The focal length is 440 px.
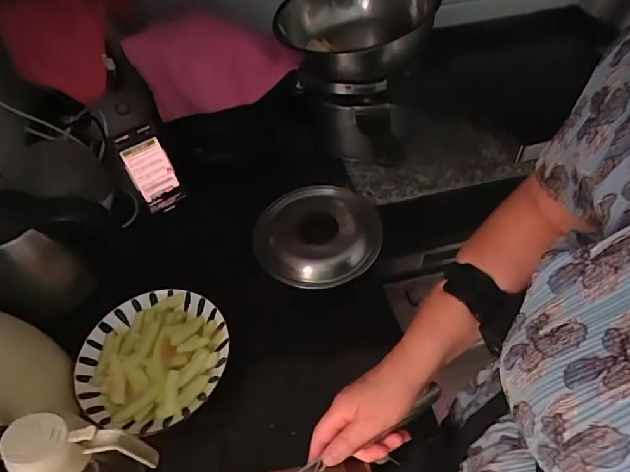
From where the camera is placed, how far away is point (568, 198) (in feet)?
1.111

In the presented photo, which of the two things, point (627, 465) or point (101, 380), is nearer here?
point (627, 465)

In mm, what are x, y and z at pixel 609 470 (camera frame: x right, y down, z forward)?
(137, 109, 205)

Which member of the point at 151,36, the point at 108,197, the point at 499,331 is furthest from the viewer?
the point at 108,197

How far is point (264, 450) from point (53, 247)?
0.366 meters

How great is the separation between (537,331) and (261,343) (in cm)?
55.9

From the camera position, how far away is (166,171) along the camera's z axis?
755 mm

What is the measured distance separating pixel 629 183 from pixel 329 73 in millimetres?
529

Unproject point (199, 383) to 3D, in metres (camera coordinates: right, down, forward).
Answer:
(-0.145, 0.185, 0.558)

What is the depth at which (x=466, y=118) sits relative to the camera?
81.6 cm

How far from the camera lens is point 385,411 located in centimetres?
40.7

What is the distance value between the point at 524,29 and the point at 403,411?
1034 millimetres

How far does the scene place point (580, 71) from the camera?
99.1 cm

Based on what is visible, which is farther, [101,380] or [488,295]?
[101,380]

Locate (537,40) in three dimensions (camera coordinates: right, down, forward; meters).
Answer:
(0.529, -0.463, 1.046)

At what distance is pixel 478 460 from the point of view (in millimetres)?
384

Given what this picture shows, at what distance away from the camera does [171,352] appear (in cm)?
56.9

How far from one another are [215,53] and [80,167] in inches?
12.05

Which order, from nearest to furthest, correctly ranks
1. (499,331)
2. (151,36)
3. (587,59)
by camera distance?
(499,331) → (151,36) → (587,59)

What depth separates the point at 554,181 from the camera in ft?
1.124

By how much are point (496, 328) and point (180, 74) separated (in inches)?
25.26

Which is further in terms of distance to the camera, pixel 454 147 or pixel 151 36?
pixel 454 147

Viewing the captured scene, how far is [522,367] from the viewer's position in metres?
0.265
